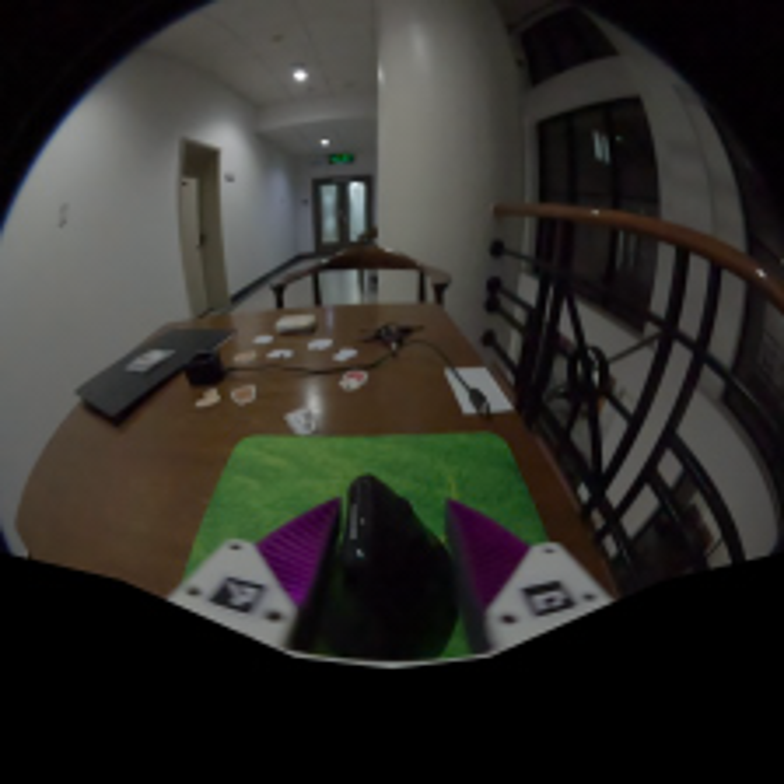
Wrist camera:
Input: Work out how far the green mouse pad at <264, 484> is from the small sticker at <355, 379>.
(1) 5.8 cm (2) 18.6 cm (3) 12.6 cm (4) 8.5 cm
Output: (2)
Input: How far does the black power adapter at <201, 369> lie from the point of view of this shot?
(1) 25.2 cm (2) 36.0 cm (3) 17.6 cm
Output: (2)
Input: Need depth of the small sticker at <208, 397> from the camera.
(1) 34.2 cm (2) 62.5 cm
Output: (1)
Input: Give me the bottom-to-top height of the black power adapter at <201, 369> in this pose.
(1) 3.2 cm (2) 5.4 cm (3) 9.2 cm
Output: (1)
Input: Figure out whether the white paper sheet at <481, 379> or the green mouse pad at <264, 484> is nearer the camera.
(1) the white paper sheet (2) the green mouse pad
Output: (2)
